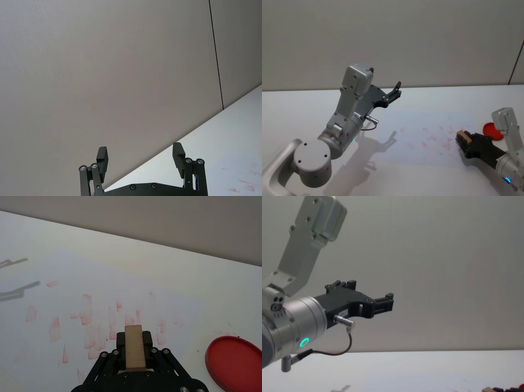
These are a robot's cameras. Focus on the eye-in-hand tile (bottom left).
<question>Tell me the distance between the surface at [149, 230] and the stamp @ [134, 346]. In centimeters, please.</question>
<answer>30.7 cm.</answer>
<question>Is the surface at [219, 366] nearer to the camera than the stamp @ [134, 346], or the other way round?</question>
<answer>The stamp @ [134, 346].</answer>
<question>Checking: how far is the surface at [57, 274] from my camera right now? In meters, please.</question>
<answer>0.298 m.</answer>
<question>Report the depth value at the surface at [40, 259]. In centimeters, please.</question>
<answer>33.0 cm.</answer>
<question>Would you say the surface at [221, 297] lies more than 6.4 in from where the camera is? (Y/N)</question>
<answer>Y.</answer>
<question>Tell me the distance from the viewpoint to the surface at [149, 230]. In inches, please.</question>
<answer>15.2 in.</answer>
